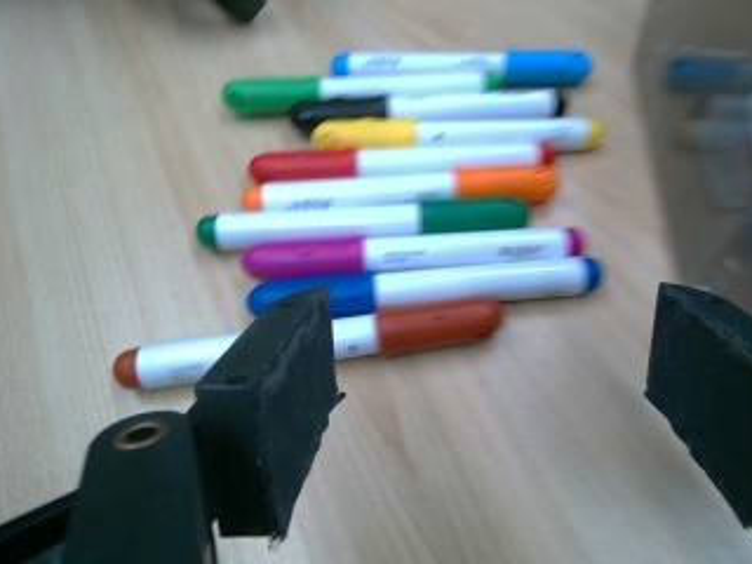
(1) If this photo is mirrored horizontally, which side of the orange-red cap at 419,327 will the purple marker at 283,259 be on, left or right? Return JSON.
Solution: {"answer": "right"}
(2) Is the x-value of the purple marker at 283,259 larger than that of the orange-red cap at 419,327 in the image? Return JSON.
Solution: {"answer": "no"}
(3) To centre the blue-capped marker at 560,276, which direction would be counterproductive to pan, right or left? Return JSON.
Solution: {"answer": "left"}
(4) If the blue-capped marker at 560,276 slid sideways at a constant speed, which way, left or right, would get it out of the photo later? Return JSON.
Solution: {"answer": "left"}
